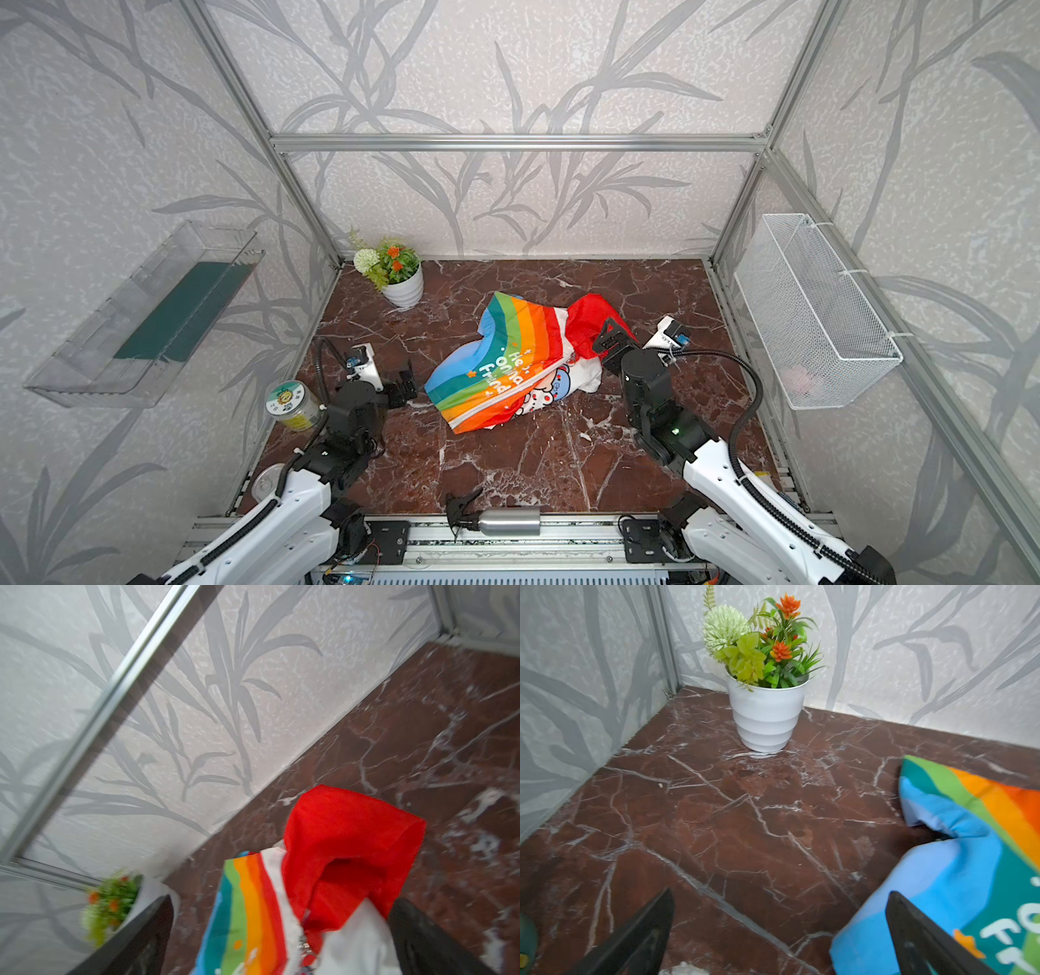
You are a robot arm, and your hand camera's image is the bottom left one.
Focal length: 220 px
**Tell me the along-axis distance from the gripper's tips to the hood at (x=348, y=842). In centimeters, please. Reply in plain English.**
18.0 centimetres.

**How far do I shift left or right to line up with the hood at (x=348, y=842)? In centimeters, please. Reply in plain English.**
It comes to 10.3 centimetres right.

